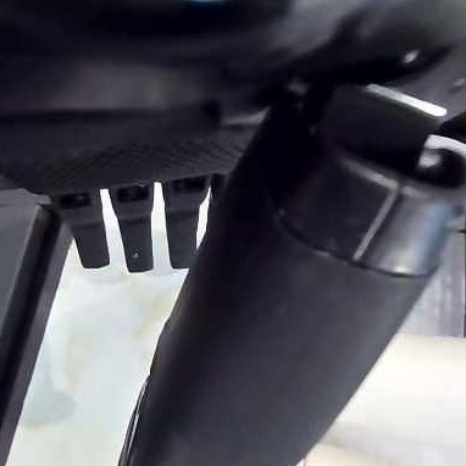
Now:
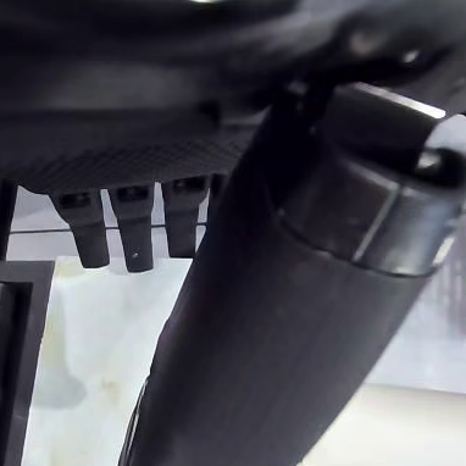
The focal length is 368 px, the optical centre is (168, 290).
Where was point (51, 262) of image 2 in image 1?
hidden
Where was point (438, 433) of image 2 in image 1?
[419, 360]
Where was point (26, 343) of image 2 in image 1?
[54, 251]
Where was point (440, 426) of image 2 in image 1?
[422, 355]
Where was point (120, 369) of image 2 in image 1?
hidden
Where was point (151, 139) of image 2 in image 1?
on the gripper
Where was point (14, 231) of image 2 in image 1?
hidden
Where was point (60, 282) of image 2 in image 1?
hidden
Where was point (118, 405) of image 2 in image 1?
[135, 290]
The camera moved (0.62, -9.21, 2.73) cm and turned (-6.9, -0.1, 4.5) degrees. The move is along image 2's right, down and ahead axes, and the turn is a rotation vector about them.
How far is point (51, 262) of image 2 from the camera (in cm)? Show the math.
Same point in image 1: hidden, so can't triangulate
Depth: about 25.6 cm
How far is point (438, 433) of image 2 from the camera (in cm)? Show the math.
Same point in image 1: (419, 360)
Lens distortion: small
With the camera's turn undone = (419, 360) rotated by (6.9, 0.1, -4.5) degrees = (420, 295)
Parallax in y = 295 - 433 = -138 px
Pixels from centre = 295 - 290 = 5 px
Depth = (focal length * move down - pixels from centre * move ahead) / parallax = (368 * (-9.21) - 5 * 2.73) / (-138) = (-3389.28 - 13.65) / (-138) = -3402.93 / (-138) = 24.7 cm
